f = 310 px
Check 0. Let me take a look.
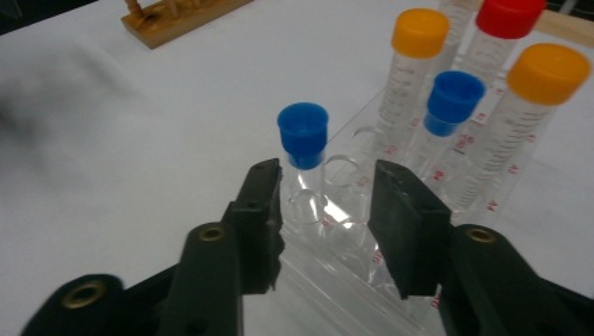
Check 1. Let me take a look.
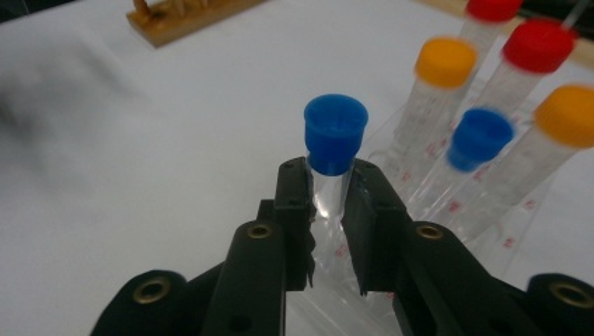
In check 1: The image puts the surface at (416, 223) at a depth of seven centimetres.
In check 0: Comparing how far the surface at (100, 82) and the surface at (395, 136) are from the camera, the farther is the surface at (100, 82).
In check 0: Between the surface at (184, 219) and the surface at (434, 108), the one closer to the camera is the surface at (434, 108).
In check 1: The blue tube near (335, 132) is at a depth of seven centimetres.
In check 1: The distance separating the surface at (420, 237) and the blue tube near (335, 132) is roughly three centimetres.
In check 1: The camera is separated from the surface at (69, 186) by twenty-three centimetres.
